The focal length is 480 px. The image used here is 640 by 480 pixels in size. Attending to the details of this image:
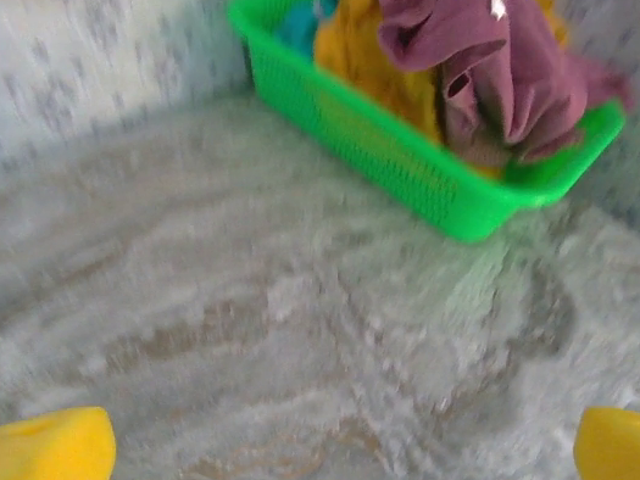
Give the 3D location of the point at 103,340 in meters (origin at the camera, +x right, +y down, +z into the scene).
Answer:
(-0.149, 0.069, 0.329)

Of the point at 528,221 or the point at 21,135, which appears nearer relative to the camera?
the point at 21,135

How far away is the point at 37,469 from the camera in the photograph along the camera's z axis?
0.241 ft

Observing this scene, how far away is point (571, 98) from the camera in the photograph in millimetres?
390

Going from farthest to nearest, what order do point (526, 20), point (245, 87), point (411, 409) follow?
1. point (245, 87)
2. point (526, 20)
3. point (411, 409)

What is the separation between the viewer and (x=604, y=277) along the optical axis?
1.485 ft

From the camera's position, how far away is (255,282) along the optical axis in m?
0.382

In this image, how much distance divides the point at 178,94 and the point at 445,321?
0.368 meters

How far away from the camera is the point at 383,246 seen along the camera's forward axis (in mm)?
431

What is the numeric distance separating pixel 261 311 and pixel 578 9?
51.6 centimetres

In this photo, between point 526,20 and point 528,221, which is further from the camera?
point 528,221

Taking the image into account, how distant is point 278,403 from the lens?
32.0cm

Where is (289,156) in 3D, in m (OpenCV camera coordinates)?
(-0.031, -0.085, 0.492)

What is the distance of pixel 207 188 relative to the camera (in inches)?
17.43

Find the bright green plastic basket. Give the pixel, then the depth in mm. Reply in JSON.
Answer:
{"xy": [367, 133], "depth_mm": 428}

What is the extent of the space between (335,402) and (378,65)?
1.037 feet

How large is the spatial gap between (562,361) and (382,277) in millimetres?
163

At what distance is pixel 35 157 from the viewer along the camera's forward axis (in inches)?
16.97
